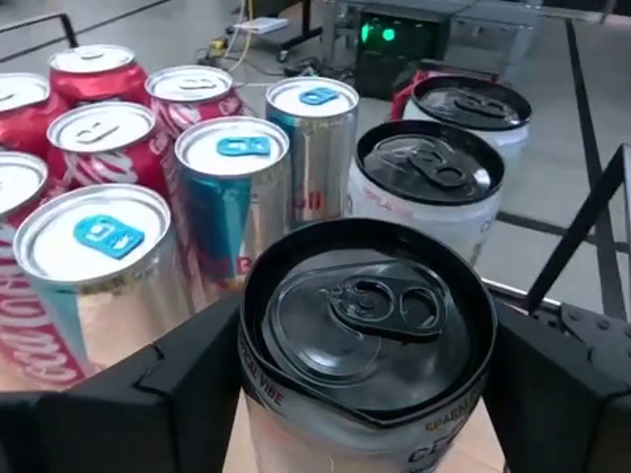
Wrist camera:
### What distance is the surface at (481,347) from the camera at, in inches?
3.6 in

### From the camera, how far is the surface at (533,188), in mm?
1803 mm

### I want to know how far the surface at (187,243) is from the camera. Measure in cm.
22.0 cm

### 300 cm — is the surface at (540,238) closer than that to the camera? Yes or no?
Yes

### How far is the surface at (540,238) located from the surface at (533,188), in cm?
32.8 cm

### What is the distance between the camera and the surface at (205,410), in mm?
76 mm

